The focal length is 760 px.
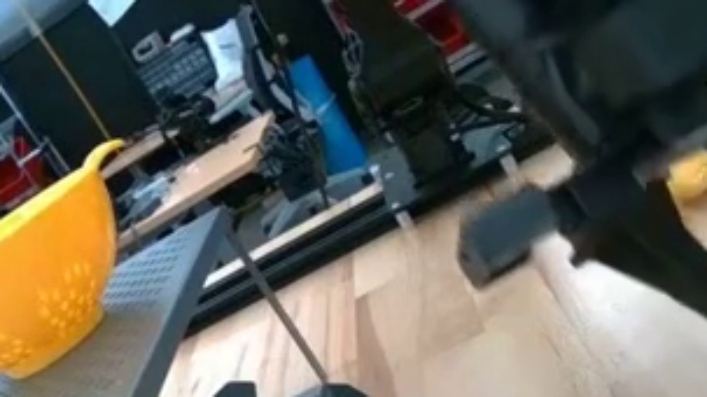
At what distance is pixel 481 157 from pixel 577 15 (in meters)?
0.42

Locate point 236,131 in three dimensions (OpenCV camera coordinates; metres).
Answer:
(-0.450, -0.249, 2.888)

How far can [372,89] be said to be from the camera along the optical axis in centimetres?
71.9

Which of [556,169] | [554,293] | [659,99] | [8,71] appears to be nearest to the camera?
[659,99]

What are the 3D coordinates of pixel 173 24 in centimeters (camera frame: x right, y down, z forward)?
(-114.7, -109.5, 481.7)

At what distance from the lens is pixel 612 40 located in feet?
0.97

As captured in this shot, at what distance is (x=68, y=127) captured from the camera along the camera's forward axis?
4.86 m

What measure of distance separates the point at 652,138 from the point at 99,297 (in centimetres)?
27.2

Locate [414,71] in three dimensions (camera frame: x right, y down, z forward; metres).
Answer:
(0.051, -0.113, 0.721)

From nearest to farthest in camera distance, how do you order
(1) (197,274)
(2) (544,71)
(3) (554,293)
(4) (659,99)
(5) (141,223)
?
(4) (659,99), (2) (544,71), (1) (197,274), (3) (554,293), (5) (141,223)

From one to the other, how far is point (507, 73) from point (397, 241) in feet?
1.26

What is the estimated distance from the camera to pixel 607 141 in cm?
32.4

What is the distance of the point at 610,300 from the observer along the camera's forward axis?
1.537 feet

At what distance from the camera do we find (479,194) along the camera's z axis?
28.76 inches

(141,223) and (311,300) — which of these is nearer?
(311,300)

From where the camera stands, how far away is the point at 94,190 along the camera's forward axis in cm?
37.8

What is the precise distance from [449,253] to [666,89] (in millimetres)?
365

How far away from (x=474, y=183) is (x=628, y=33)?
18.43 inches

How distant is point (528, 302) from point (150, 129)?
4539mm

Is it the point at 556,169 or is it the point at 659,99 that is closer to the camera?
the point at 659,99

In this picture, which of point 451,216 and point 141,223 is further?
point 141,223

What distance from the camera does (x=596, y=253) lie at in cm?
33.2

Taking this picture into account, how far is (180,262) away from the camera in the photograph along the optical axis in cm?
41.3
